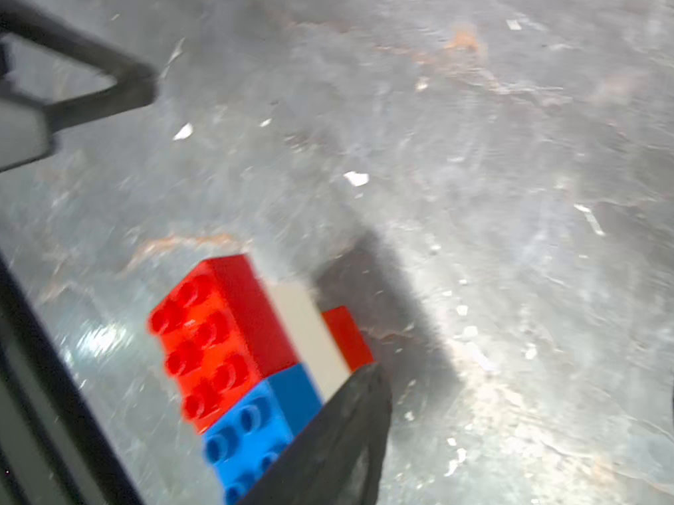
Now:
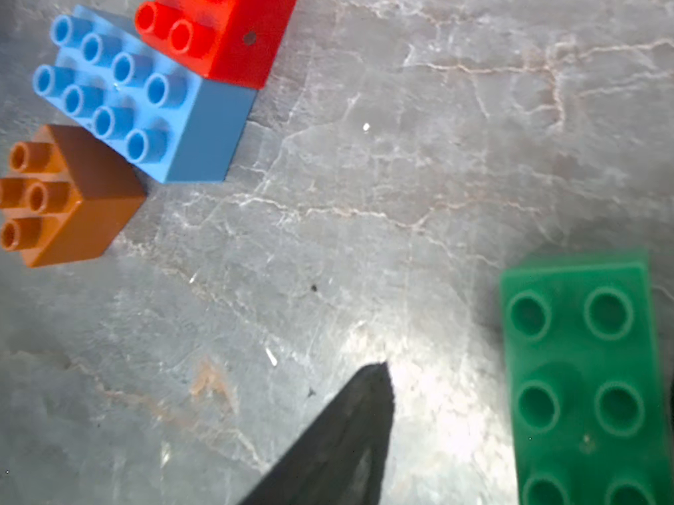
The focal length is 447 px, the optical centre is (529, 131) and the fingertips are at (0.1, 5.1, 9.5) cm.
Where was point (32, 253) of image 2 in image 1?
out of view
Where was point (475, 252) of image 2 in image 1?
out of view
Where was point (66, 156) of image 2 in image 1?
out of view
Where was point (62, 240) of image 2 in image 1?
out of view
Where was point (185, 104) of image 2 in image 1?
out of view
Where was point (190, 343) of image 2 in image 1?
[450, 17]
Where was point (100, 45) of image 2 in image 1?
out of view
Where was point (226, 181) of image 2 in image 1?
out of view
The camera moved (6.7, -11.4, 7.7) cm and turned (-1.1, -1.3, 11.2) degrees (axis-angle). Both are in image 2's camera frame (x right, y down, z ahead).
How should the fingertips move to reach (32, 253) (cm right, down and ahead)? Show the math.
In image 1: out of view, so can't triangulate
Estimated depth ≈ 14.4 cm
Right of the camera ≈ -16.1 cm
Down from the camera ≈ 3.7 cm
Offset = (right, down, depth) - fingertips = (-16.1, 3.7, 14.4) - (0.1, 5.1, 9.5) = (-16.2, -1.4, 4.9) cm
Is that point where the fingertips would close? no
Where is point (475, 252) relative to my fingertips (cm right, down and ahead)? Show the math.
In image 1: out of view, so can't triangulate
Estimated depth ≈ 12.0 cm
Right of the camera ≈ -1.4 cm
Down from the camera ≈ 3.0 cm
Offset = (right, down, depth) - fingertips = (-1.4, 3.0, 12.0) - (0.1, 5.1, 9.5) = (-1.5, -2.1, 2.5) cm
Is that point where the fingertips would close? no
